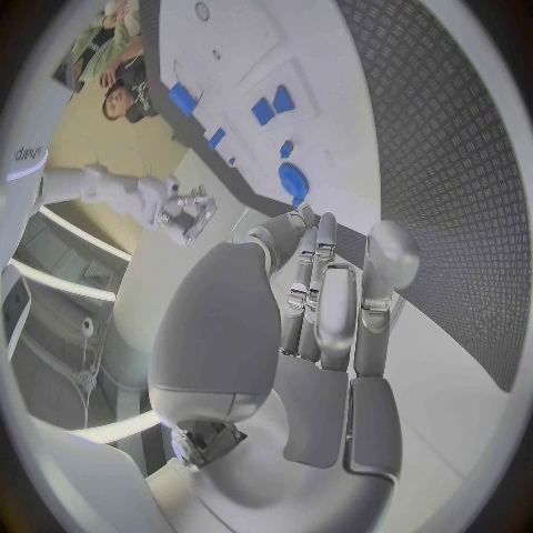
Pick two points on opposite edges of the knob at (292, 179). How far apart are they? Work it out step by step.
Real size ~ 5.7 cm
Opposite edges: (283, 163), (303, 197)
Apparent size = sqrt((303 - 283)**2 + (197 - 163)**2) = 39 px
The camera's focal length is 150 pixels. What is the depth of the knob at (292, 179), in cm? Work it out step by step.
Distance from the camera = focal length * real size / apparent size = 150 * 5.7 / 39 = 21.9 cm
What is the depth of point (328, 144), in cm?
14.0
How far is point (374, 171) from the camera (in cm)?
12.2
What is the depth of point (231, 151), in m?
0.307
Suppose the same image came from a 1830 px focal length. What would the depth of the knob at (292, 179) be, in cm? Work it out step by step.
Distance from the camera = focal length * real size / apparent size = 1830 * 5.7 / 39 = 267.5 cm
